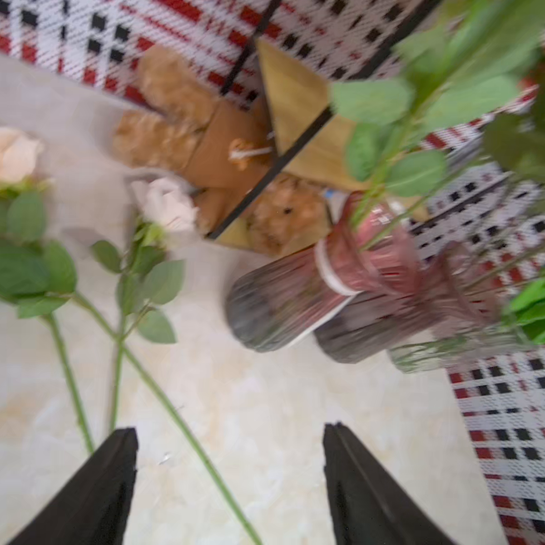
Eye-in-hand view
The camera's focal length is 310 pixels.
Prompt: The stem at 81,299 is how far from the camera?
A) 123 millimetres
B) 327 millimetres
C) 201 millimetres
Response: B)

Prompt: open gripper how much for the leaf at 162,284?
A) 12 millimetres
B) 89 millimetres
C) 46 millimetres
D) 24 millimetres
Response: C)

Prompt: Could you tell me how far apart the leaf at 162,284 and the stem at 81,299 really are?
A) 62 millimetres
B) 88 millimetres
Response: B)

